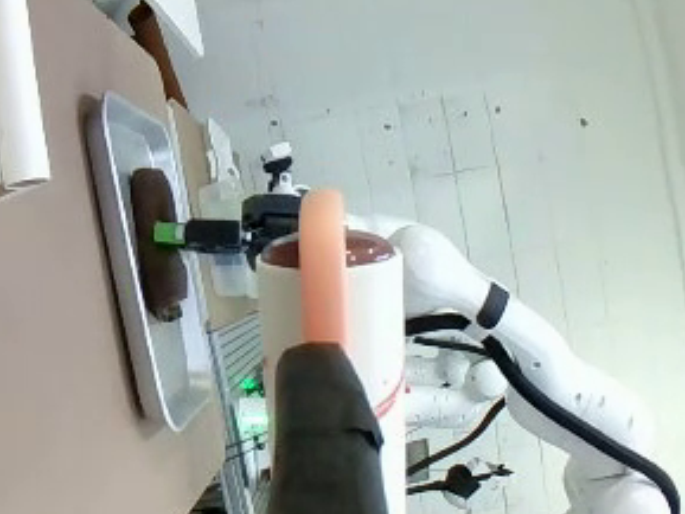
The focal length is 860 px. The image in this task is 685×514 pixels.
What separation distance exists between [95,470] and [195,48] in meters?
1.144

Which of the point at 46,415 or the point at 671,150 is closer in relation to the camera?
the point at 46,415

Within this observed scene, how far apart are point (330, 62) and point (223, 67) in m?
0.493

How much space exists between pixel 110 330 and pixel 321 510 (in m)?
0.708

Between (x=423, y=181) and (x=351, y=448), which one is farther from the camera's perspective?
(x=423, y=181)

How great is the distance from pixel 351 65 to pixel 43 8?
3213 mm

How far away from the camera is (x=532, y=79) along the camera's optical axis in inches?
150.53

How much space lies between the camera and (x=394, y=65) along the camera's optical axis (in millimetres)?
3871

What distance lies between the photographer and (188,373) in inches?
41.61

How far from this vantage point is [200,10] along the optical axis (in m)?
3.908

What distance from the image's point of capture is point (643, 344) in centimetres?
379.6

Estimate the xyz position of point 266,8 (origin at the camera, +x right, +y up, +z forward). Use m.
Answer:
(-0.336, 1.160, 3.890)

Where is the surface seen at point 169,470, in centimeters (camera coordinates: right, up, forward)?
(-18.6, -23.1, 90.1)

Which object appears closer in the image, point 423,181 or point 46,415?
point 46,415

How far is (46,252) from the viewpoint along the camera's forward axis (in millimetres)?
656

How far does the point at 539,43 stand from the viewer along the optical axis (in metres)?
3.810

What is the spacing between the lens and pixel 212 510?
2.179 m
